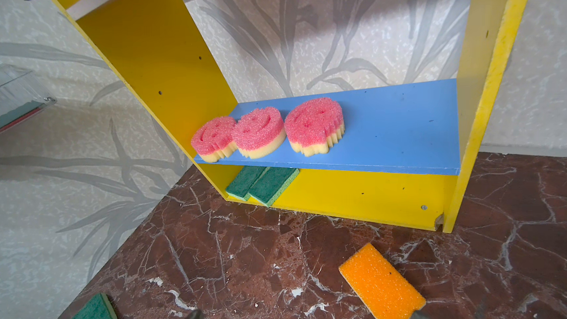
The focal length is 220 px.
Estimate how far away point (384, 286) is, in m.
0.337
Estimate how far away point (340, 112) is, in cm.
36.2
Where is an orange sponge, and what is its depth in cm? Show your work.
Location: (381, 287)
Edges: (364, 303), (398, 271)
Span in pixels = √((398 − 364)² + (303 − 271)²) = 47 px
True span ≈ 6.9 cm
Depth = focal length × true span / span in pixels = 220 × 6.9 / 47 = 32.3 cm
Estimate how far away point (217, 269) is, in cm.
47.5
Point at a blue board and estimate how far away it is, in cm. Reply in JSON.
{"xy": [399, 131], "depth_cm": 34.2}
